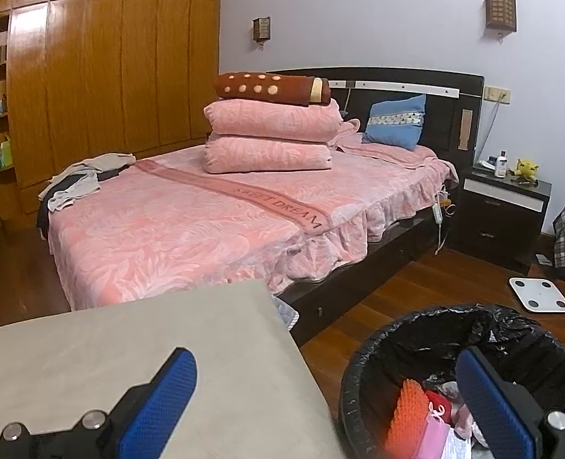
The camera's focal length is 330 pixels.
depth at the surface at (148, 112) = 3.11m
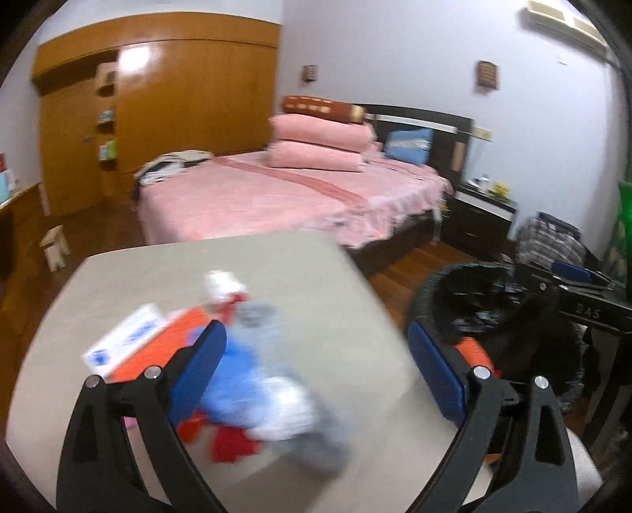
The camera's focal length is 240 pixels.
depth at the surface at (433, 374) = 0.08m
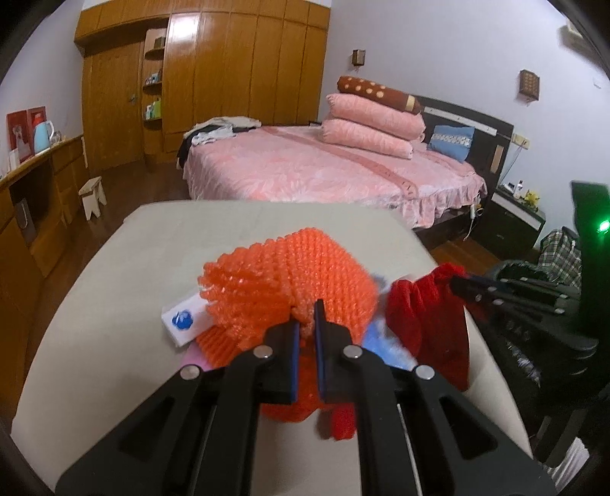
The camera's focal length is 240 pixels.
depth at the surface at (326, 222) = 0.42m
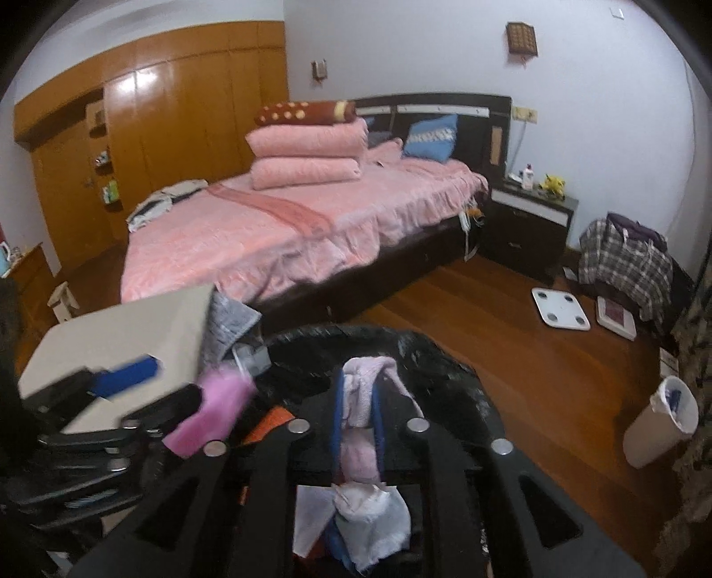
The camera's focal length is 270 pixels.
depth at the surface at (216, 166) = 2.68m
